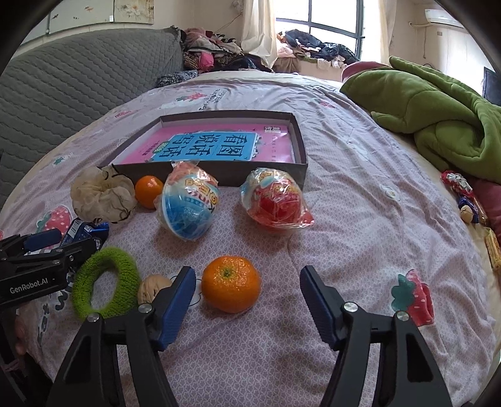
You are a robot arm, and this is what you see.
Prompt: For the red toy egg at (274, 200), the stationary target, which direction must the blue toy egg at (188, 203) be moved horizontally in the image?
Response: Right

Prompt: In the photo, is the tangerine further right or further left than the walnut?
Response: Right

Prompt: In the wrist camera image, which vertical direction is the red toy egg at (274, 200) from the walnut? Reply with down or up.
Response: Up

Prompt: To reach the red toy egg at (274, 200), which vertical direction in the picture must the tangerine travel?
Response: Up

